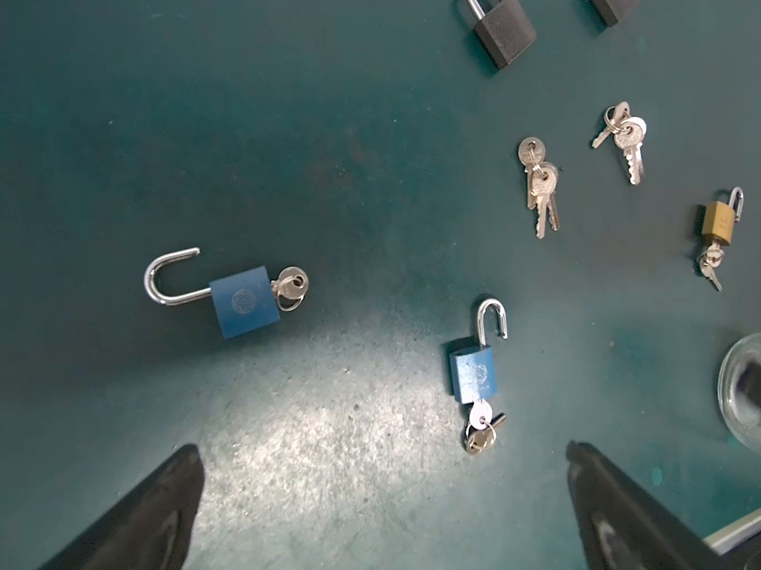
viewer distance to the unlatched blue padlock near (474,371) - 19.9 centimeters
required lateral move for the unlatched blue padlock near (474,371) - right
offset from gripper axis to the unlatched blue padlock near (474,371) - right 5.1 centimeters and down 5.3 centimeters
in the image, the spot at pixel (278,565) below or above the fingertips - below
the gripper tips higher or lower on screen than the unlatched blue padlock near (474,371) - lower
